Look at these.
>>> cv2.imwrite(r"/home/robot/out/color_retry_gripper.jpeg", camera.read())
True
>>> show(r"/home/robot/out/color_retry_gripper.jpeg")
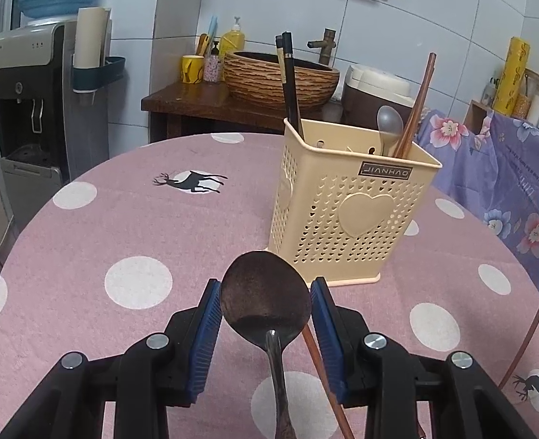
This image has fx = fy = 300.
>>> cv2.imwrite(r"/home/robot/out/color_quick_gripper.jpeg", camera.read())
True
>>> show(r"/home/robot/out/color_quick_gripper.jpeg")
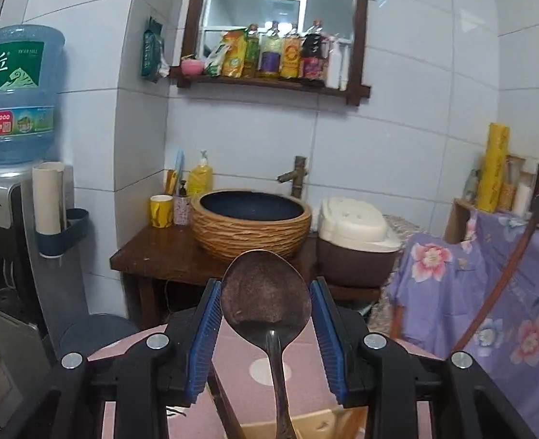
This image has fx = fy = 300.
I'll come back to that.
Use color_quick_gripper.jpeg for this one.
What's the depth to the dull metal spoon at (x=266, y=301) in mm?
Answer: 119 mm
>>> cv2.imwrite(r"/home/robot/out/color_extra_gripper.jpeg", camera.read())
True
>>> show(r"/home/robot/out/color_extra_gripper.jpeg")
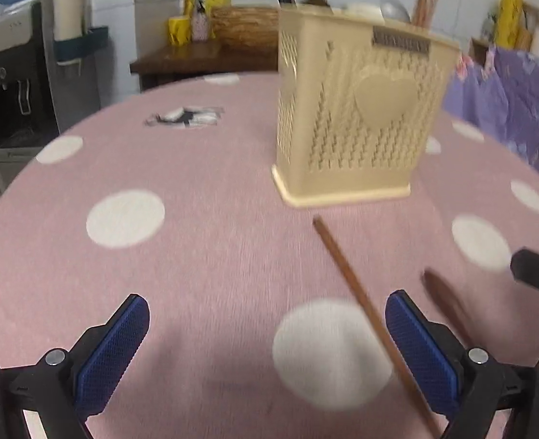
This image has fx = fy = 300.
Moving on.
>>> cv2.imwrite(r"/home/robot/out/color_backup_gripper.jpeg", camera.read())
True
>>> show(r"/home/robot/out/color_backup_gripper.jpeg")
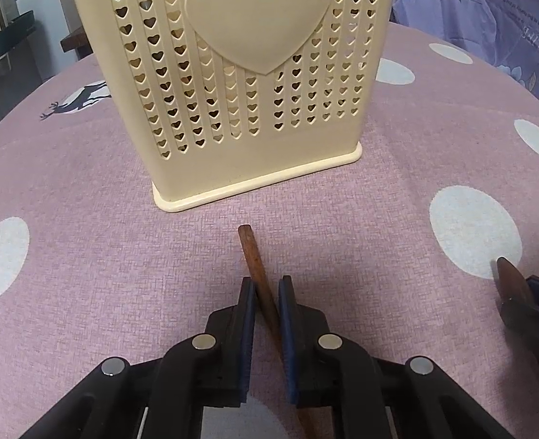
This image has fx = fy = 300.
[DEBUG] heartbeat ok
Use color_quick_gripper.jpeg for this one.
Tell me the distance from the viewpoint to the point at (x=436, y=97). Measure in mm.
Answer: 1057 mm
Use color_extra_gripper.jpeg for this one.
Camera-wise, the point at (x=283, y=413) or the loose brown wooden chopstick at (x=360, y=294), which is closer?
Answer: The point at (x=283, y=413)
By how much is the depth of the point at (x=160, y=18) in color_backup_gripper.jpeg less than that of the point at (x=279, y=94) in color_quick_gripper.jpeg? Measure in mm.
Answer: 1003 mm
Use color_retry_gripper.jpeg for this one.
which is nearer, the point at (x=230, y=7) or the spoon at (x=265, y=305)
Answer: The spoon at (x=265, y=305)
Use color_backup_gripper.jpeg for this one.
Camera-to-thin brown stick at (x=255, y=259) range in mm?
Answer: 143 mm
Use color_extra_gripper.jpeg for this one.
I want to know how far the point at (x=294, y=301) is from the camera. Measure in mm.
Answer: 184 mm
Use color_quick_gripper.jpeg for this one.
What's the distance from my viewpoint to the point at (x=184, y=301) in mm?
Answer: 965 mm
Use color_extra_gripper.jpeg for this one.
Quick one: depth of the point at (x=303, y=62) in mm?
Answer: 171 mm
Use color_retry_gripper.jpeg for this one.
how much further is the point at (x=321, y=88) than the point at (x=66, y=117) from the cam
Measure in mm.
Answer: 168 mm
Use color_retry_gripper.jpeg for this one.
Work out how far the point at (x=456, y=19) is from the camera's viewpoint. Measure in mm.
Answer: 890 mm
